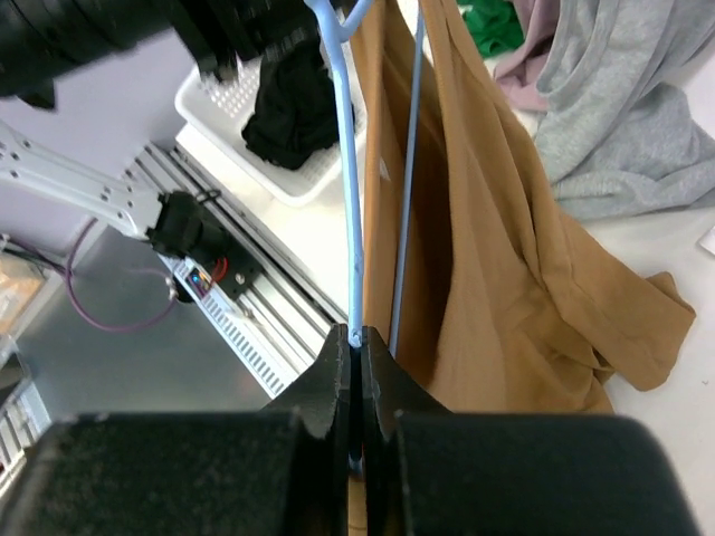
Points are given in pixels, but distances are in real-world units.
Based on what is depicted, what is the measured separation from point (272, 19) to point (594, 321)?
1.177ft

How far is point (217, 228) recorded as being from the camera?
678 mm

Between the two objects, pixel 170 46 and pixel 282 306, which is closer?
pixel 282 306

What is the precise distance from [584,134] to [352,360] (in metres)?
0.453

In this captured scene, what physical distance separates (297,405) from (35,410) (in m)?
0.924

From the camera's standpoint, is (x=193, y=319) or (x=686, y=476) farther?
(x=193, y=319)

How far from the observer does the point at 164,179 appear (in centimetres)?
80.2

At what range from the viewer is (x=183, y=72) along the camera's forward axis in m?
0.816

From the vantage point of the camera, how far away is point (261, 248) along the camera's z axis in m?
0.678

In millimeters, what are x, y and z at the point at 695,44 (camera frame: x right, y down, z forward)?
(305, -210, 397)

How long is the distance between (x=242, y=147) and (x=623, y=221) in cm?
53.2

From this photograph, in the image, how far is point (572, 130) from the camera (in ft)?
1.550

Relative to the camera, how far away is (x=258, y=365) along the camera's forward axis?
2.040ft

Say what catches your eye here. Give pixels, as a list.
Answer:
- thin blue hanger (351, 202)

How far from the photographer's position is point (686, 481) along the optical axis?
1.355 ft

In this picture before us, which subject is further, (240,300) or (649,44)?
(240,300)

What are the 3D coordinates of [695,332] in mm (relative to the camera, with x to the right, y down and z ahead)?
(340, 61, 441)

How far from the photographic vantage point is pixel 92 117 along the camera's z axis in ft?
2.469
